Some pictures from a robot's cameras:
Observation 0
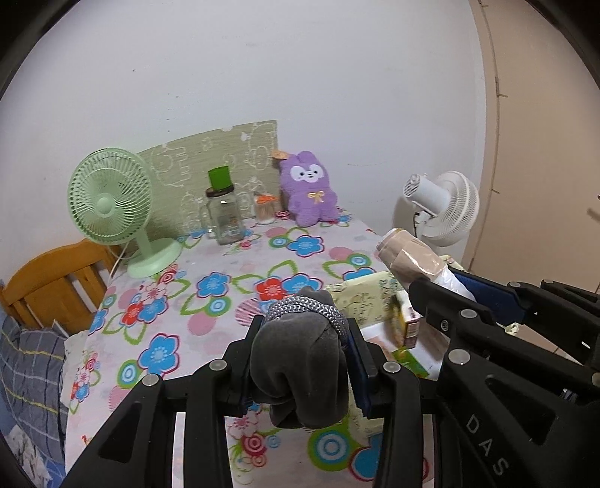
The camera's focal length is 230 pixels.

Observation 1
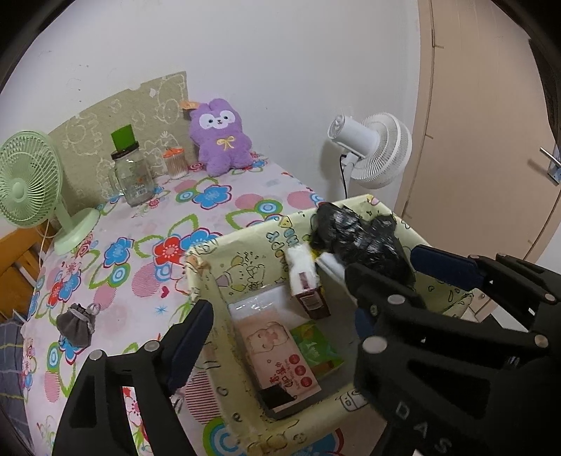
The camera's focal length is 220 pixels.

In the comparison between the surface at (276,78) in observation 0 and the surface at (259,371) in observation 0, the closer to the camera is the surface at (259,371) in observation 0.
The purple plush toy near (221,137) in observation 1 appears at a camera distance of 44.9 cm.
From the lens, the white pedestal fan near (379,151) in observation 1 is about 59.6 cm away.
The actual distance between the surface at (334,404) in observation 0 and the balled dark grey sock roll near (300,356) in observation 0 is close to 2.5 cm.
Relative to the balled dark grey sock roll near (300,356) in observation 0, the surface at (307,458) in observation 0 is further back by 10.6 cm.
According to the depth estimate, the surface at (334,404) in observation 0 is 7.4 cm from the camera.
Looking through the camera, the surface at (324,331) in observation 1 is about 20.3 cm away.
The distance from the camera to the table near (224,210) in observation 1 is 37.4 cm.
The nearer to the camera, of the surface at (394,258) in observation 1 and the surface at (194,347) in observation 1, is the surface at (194,347) in observation 1.
